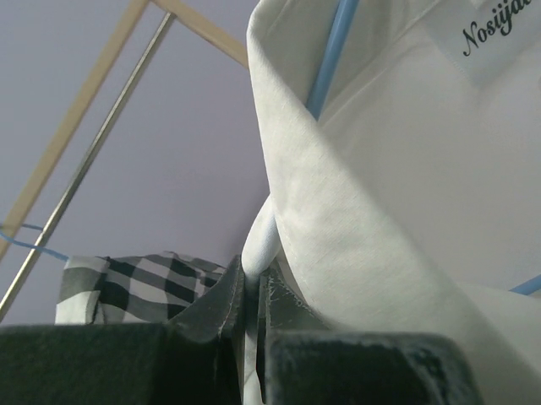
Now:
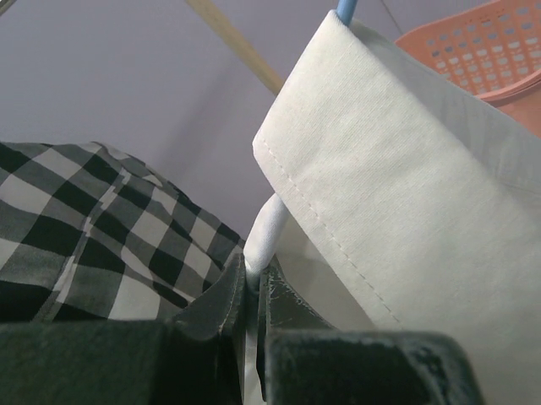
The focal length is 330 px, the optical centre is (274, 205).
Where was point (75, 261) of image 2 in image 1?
hidden
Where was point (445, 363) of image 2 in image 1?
on the gripper
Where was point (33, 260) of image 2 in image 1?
hidden
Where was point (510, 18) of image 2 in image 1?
out of view
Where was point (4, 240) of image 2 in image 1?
hidden
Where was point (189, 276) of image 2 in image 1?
hidden
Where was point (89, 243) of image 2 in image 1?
hidden
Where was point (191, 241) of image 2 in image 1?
hidden
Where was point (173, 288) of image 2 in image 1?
hidden
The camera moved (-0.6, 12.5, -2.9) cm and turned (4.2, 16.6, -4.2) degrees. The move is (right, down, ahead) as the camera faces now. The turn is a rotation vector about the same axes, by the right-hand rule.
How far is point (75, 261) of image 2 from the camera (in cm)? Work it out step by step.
In image 1: hidden, so can't triangulate
Estimated depth: about 28.7 cm
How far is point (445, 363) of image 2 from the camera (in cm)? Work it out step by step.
In image 1: it moves with the camera, so can't triangulate
Estimated depth: about 3.1 cm
